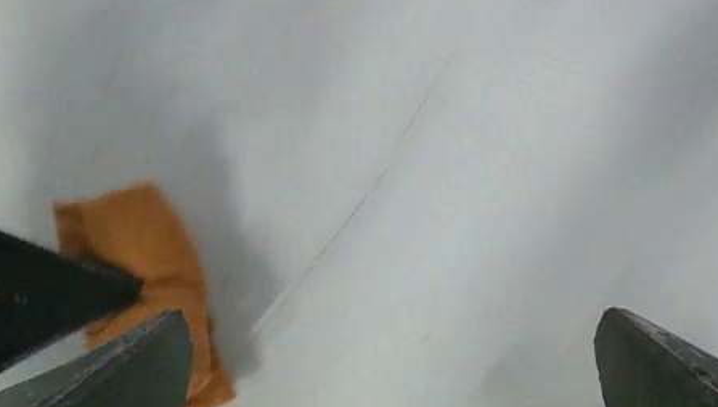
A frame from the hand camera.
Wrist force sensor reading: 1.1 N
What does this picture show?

It shows a folded or bunched piece of orange-brown fabric on a pale surface, with dark gripper parts at the edges of the view.

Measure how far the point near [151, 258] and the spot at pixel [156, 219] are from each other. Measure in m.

0.020 m

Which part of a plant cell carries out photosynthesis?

The chloroplast

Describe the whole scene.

A pale, whitish-grey surface fills most of the view, with a thin line running diagonally across it and soft shadows in places. A piece of orange-brown fabric lies at the left, partly hidden by a black pointed shape. Dark gripper fingers show at the lower left and lower right.

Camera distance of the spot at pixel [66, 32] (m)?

0.394 m

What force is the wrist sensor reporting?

The wrist sensor is reporting 1.1 N.

